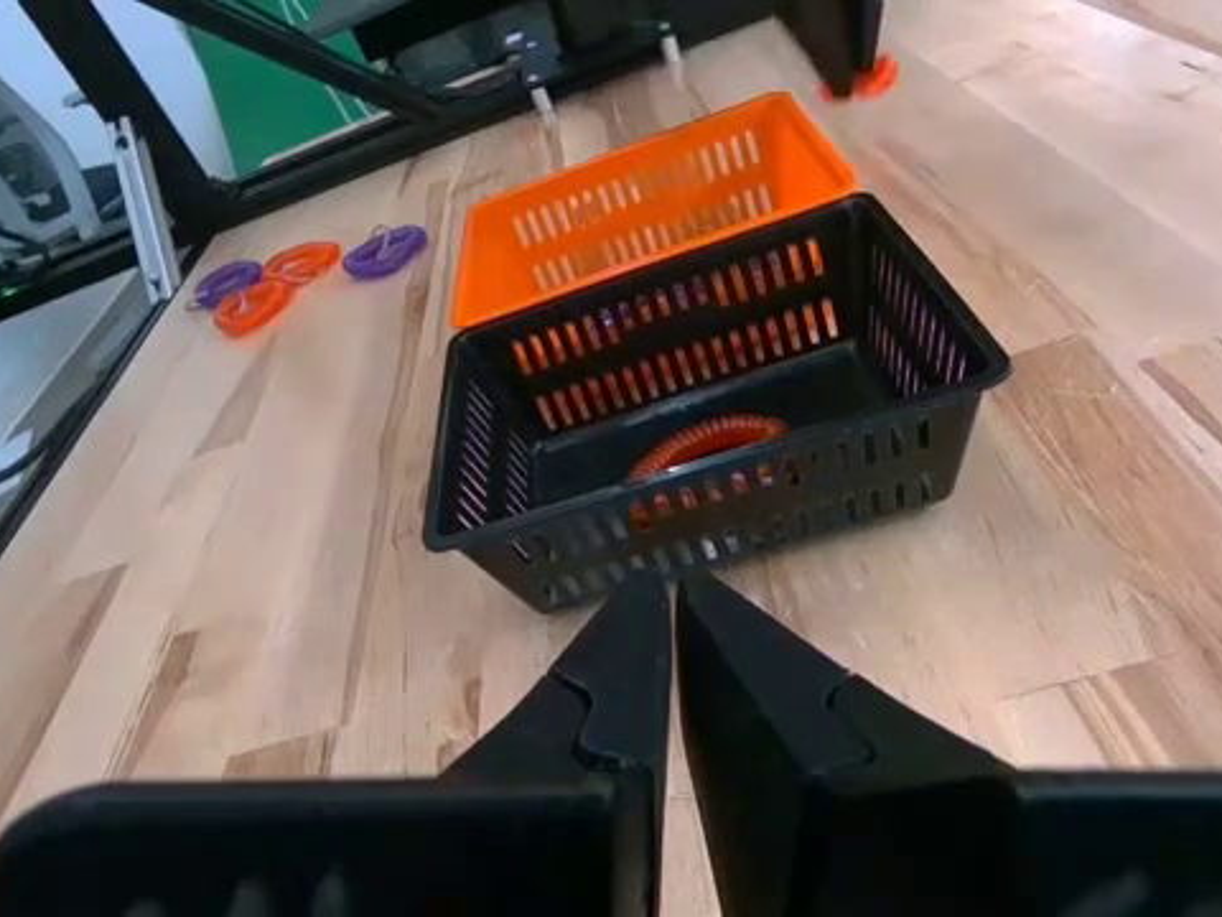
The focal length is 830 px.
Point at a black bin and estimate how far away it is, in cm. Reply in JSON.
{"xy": [800, 327], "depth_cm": 29.9}
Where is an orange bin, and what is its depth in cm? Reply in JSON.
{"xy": [737, 169], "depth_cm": 37.5}
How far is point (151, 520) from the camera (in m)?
0.383
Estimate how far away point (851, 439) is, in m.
0.204
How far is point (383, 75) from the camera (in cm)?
65.6
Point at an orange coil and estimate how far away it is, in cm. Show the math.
Position in the image: (250, 306)
Endpoints: (217, 326), (294, 287)
Size in the image = √((294 − 217)² + (326 − 287)²) = 86 px
True size ≈ 5.4 cm
Distance = focal length × true size / size in the image = 830 × 5.4 / 86 = 52.1 cm
